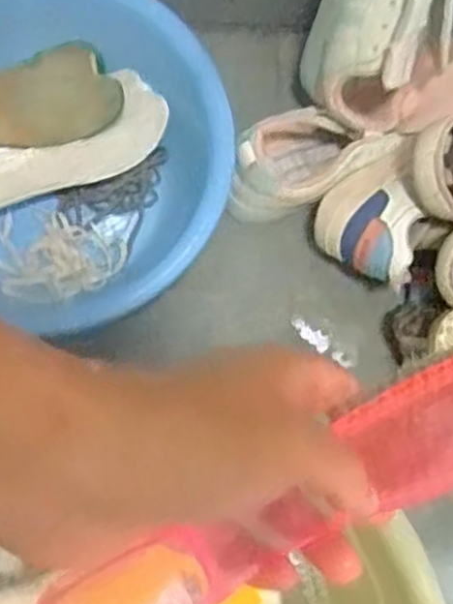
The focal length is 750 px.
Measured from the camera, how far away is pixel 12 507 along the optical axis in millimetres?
181

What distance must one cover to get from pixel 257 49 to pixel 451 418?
1.976ft

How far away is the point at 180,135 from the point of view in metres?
0.71

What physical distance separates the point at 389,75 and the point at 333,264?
0.590 ft

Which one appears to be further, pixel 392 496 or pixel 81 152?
pixel 81 152

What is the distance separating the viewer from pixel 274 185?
0.67m

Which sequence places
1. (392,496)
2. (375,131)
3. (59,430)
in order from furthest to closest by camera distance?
(375,131)
(392,496)
(59,430)

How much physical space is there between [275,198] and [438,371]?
43.7 cm

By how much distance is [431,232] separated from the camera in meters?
0.68

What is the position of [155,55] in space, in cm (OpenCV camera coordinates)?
(-6.8, -23.4, 70.3)

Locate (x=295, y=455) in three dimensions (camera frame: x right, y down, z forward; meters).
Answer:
(0.018, 0.041, 0.203)

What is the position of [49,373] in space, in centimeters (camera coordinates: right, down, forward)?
(-4.3, 1.7, 17.9)

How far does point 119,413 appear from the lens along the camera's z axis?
18.1 cm

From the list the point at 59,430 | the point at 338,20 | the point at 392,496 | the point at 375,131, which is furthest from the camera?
the point at 375,131

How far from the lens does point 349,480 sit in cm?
22.8

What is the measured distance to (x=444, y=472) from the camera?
0.26m

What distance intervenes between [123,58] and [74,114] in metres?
0.07

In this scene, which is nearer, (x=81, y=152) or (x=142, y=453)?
(x=142, y=453)

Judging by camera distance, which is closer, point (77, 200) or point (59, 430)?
point (59, 430)

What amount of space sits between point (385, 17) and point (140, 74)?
0.24 metres

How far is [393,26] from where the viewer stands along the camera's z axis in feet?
1.95

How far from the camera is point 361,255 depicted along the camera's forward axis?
64.6 cm

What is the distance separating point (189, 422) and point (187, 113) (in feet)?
1.86
